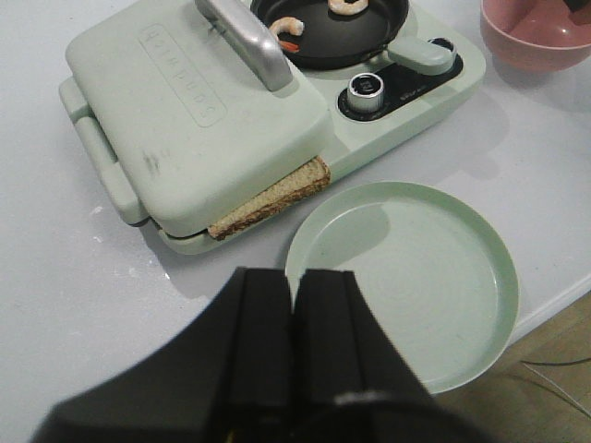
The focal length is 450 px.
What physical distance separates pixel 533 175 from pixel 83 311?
0.429 m

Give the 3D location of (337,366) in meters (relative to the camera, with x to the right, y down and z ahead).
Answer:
(0.007, 0.028, 0.076)

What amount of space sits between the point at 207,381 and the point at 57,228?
44.2cm

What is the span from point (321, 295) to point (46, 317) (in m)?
0.382

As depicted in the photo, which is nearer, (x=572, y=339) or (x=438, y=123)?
(x=438, y=123)

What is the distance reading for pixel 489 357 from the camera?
1.079ft

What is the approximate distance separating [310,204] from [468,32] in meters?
0.306

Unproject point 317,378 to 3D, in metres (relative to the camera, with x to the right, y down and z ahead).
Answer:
(0.003, 0.028, 0.071)

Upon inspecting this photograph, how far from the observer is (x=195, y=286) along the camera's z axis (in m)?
0.402

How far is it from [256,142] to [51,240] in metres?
0.244

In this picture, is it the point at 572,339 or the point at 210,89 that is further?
the point at 572,339

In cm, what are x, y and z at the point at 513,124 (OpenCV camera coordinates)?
(22.3, -7.9, 46.8)

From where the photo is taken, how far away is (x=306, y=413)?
0.068 metres

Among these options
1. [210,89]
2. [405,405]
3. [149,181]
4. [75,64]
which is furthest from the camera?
[75,64]

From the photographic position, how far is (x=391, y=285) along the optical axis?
37.9 centimetres

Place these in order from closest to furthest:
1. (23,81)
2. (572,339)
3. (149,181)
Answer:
(149,181) < (23,81) < (572,339)

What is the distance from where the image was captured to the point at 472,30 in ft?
1.811

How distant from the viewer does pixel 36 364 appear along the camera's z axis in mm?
377

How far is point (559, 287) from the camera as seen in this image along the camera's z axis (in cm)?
37.2

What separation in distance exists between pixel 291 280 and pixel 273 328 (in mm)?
293

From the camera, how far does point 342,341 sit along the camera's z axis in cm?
8.3

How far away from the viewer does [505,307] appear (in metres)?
0.352
